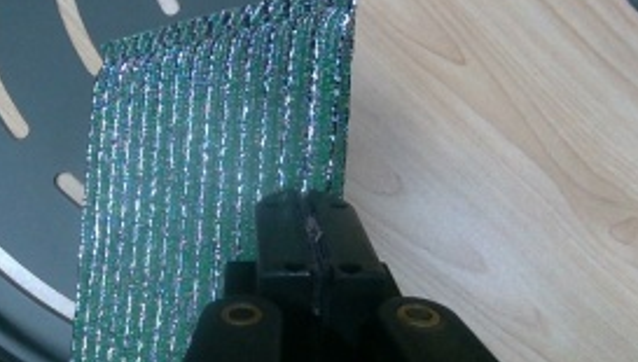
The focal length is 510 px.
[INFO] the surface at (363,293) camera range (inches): 3.1
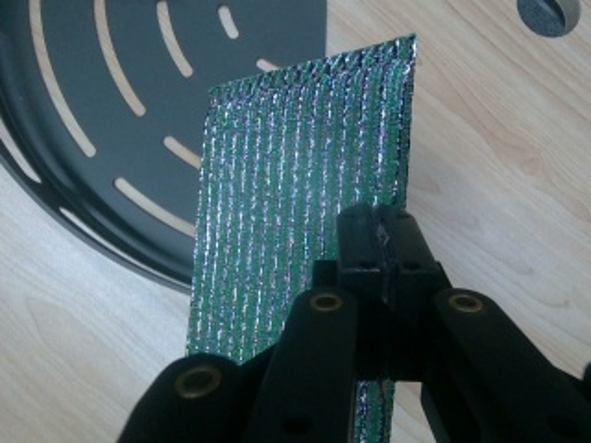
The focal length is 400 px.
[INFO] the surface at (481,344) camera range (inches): 2.3
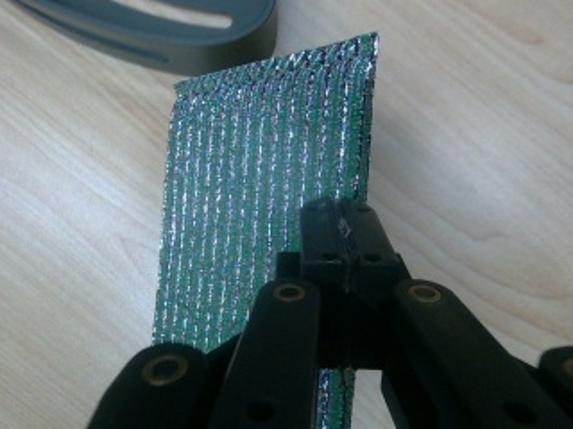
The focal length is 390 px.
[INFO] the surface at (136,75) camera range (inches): 7.9
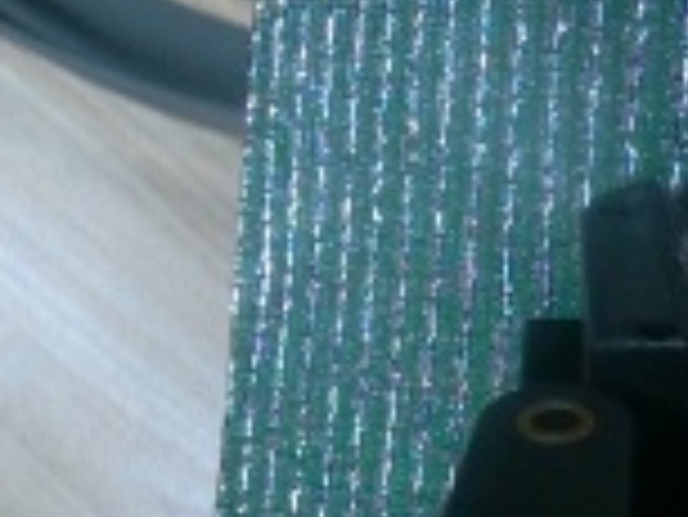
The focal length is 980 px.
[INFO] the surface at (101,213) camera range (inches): 9.9
